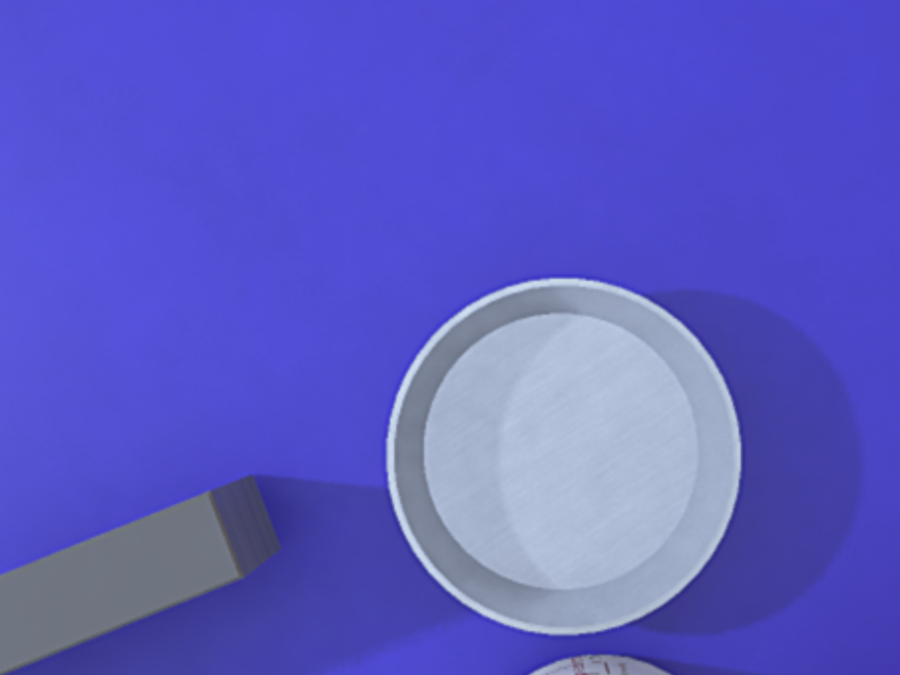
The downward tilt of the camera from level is 87°.
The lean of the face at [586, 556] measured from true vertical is 90°.
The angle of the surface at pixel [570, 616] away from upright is 18°.
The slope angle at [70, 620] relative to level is 0°.
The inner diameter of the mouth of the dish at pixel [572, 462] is 4 inches.
